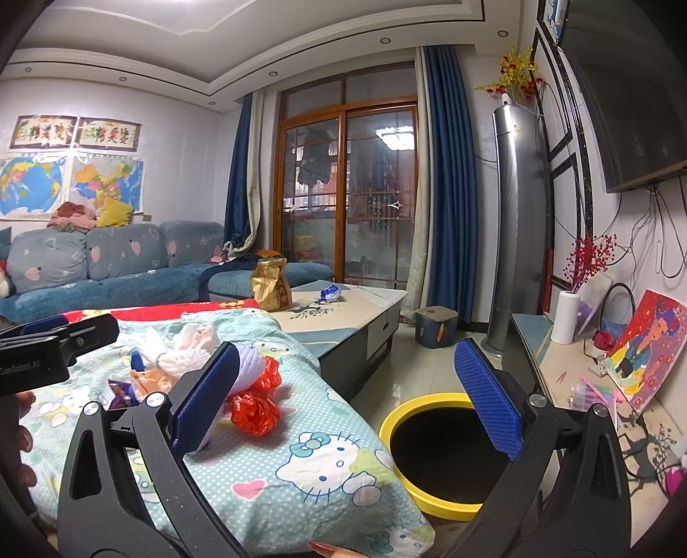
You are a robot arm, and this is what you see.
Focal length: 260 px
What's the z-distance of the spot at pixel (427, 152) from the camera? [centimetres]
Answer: ~191.3 cm
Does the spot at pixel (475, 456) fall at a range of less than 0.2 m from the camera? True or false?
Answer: false
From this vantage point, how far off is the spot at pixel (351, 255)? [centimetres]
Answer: ~274.7 cm
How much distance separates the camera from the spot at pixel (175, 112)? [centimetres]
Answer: ~247.0 cm
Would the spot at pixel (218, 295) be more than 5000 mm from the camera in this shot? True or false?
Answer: false
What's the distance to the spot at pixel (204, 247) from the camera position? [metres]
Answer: ~2.837 m
